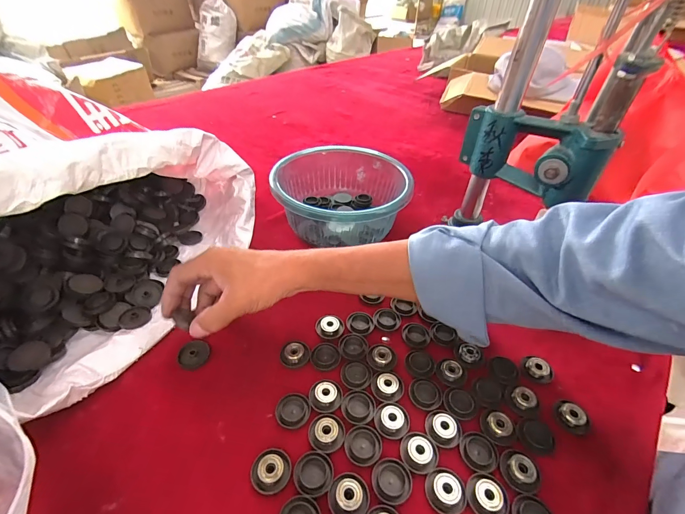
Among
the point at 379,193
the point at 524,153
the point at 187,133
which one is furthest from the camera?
the point at 524,153

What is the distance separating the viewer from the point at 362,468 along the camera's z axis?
0.956ft

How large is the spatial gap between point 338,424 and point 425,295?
0.485 ft

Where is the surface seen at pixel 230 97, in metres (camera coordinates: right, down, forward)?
(-0.341, -0.487, 1.021)

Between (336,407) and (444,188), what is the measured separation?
19.99 inches

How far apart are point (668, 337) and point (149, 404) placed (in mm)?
448

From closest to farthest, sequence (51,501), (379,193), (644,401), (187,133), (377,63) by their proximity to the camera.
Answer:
(51,501) → (644,401) → (187,133) → (379,193) → (377,63)

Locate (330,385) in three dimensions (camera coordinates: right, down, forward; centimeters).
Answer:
(-1.2, 13.0, 34.0)

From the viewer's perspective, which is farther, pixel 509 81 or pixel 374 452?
pixel 509 81

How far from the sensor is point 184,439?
30.7 cm

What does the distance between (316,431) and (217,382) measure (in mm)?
117

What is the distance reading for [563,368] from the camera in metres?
0.378

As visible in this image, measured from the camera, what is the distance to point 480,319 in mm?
321

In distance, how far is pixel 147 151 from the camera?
0.380m

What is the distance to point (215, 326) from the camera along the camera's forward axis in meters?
0.316

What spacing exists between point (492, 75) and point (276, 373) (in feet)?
3.036

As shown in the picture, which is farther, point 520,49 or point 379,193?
point 379,193

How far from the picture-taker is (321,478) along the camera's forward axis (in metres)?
0.282

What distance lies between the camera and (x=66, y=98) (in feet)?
1.687

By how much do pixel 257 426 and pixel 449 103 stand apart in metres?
0.929

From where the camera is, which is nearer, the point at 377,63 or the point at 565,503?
the point at 565,503

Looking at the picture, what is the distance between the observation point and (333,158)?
23.75 inches

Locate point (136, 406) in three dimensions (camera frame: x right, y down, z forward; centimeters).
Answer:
(-20.1, 14.6, 32.6)
